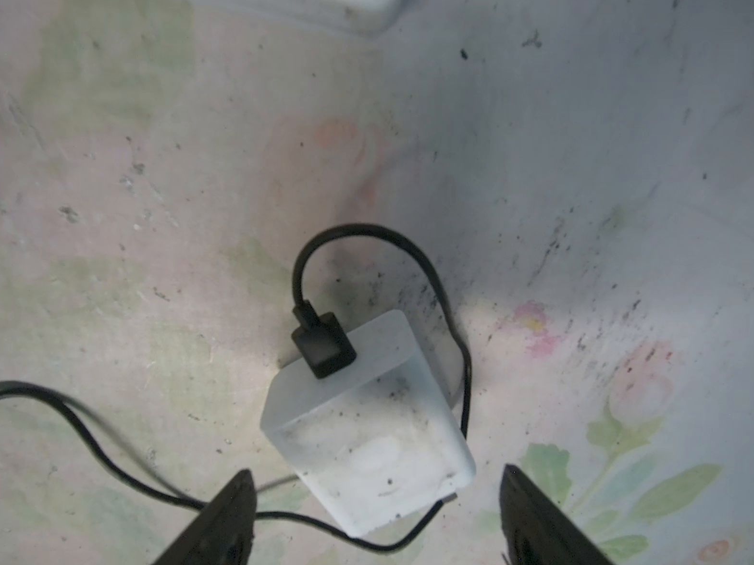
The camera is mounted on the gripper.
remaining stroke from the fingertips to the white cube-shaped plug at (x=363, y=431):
1cm
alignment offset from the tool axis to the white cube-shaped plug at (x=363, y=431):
Left: 0cm, then up: 1cm
